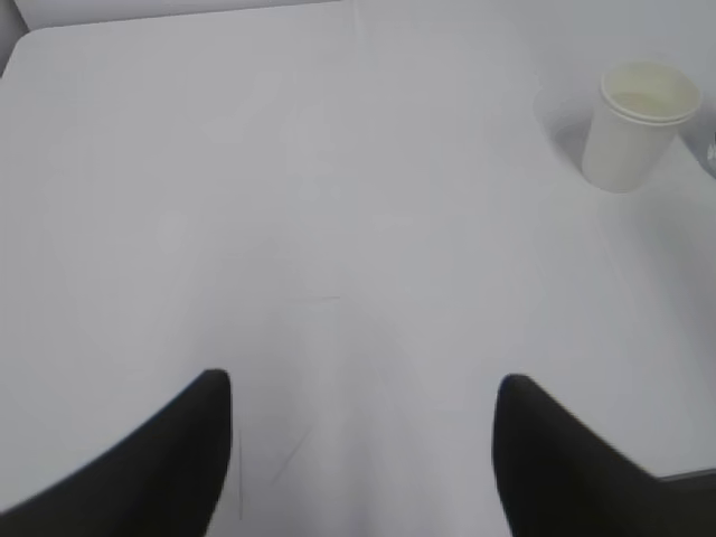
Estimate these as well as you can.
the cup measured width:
2.6 inches
